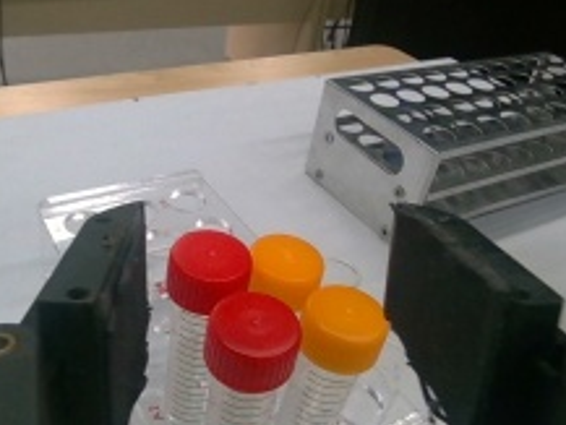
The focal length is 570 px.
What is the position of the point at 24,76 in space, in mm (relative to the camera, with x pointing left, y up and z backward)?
(977, 516, -2062)

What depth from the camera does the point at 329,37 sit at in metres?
1.930

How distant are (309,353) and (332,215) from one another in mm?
259

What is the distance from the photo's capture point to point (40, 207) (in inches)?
9.03

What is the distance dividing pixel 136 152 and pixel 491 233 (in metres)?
0.257

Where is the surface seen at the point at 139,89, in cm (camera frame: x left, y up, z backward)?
(14.1, 12.0, -54.8)

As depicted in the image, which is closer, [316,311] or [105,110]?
[316,311]

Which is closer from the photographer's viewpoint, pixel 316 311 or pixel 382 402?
pixel 316 311

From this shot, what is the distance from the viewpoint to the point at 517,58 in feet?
1.609

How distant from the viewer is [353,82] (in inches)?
15.56

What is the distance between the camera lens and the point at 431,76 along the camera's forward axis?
0.426m

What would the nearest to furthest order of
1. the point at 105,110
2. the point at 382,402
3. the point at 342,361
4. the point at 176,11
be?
1. the point at 342,361
2. the point at 382,402
3. the point at 105,110
4. the point at 176,11

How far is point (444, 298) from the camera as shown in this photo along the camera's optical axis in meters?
0.092

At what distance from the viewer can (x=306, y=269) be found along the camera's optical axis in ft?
0.493

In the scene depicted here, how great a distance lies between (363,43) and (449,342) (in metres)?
1.638

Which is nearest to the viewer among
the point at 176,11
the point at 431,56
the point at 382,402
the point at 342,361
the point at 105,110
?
the point at 342,361

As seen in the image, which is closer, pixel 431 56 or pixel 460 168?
pixel 460 168

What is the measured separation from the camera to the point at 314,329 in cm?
13.4

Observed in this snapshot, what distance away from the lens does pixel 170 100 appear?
0.497 m

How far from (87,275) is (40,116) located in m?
0.405

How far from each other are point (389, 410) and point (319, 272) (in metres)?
0.058

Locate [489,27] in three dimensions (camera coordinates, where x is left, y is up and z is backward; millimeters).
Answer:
(-457, 415, -1361)
